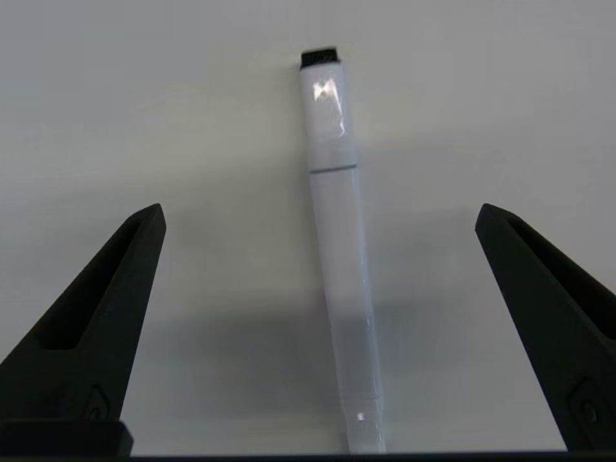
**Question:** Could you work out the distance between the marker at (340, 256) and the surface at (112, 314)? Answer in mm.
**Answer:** Just about 86 mm.

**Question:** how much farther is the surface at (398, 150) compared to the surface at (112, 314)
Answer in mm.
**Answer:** That's about 63 mm.

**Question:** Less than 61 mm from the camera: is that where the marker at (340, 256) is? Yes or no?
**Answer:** No

